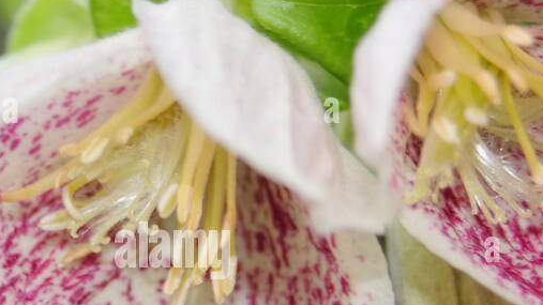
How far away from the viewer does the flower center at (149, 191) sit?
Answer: 180 mm
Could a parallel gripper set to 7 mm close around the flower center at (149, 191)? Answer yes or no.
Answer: no
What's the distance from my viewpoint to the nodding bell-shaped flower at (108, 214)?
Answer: 181 mm
